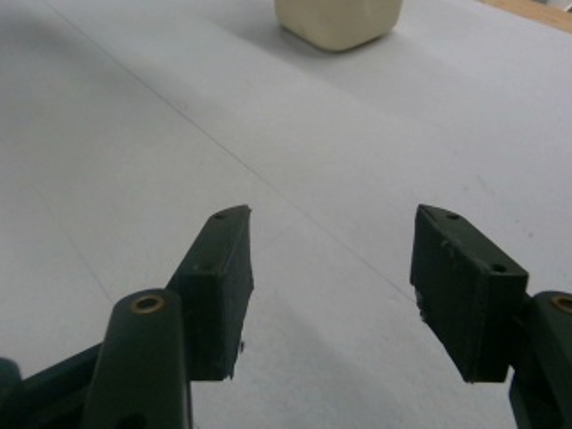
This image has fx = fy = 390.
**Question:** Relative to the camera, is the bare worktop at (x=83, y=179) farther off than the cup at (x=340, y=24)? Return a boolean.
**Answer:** false

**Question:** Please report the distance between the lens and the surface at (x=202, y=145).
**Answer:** 8.9 inches

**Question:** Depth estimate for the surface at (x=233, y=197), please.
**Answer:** 7.9 inches

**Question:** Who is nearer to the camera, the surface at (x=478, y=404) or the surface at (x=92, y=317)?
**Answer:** the surface at (x=478, y=404)

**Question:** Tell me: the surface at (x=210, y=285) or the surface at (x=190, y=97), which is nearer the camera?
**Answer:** the surface at (x=210, y=285)

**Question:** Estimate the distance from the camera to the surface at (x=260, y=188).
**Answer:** 8.0 inches

